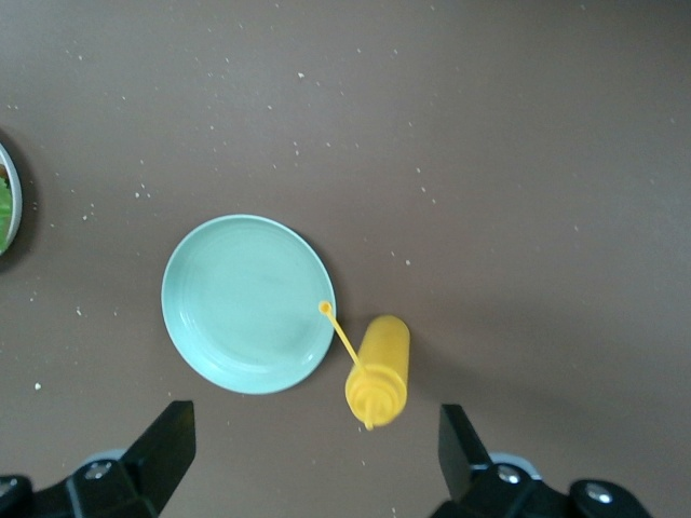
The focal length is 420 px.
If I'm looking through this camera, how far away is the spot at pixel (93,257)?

From the lens, the spot at pixel (93,257) is about 50.0 centimeters away.

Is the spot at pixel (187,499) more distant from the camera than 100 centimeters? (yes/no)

No.

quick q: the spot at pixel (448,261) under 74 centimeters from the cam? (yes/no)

Yes.

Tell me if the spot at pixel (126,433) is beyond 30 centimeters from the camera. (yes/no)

Yes.

